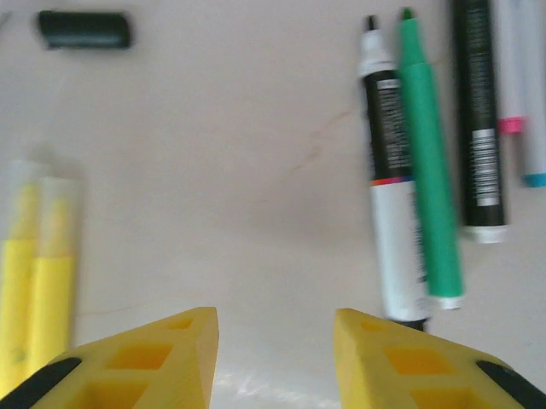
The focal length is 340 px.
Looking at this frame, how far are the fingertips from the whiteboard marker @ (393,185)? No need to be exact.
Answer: 7 cm
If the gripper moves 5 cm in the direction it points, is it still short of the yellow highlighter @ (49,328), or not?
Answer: no
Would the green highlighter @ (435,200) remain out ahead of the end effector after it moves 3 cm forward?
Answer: yes
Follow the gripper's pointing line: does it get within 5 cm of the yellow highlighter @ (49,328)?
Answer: no
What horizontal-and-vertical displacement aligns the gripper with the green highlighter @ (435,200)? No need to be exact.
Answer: right by 6 cm; up by 2 cm
